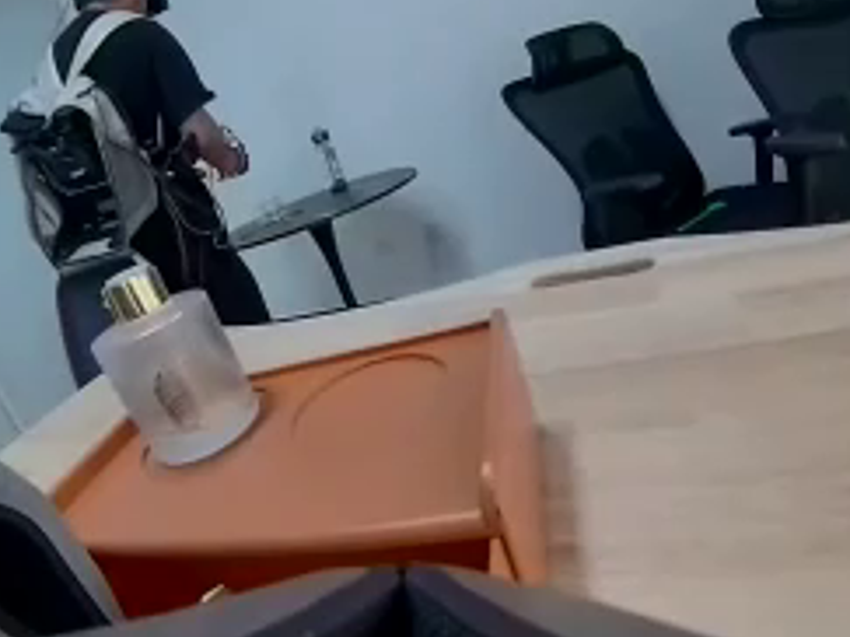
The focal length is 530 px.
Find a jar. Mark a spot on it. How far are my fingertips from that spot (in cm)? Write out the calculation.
Where the fingertips would meet: pixel (369, 556), depth ≈ 10.7 cm
Jar: pixel (176, 369), depth ≈ 25.2 cm
Ahead = object depth − fingertip depth = 25.2 − 10.7 = 14.5 cm
Right of the fingertips ≈ -10.6 cm
Down from the fingertips ≈ -2.2 cm
Straight-line distance = √(ahead² + right² + down²) = √(14.5² + (-10.6)² + (-2.2)²) = 18.1 cm
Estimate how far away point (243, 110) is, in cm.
225.3
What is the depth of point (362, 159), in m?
2.19
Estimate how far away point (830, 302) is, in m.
0.31
